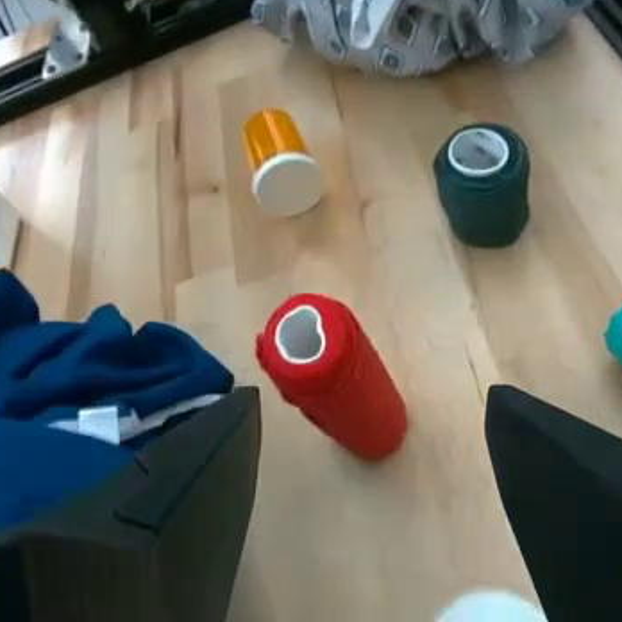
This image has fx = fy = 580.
In the image from the wrist camera, what shift lines the gripper up on the teal tape roll at pixel (481, 167), in meters?
=> right: 0.068, up: 0.022
Along the line the hand is pointing, how far ahead of the fingertips does the red roll at pixel (317, 356) lie, in meters? Digits only.
=> 0.088
hmm, the red roll at pixel (317, 356)... left of my hand or right?
=> left
How far should I advance the hand so its fingertips are level with the teal tape roll at pixel (481, 167), in meters? Digits only.
=> 0.200
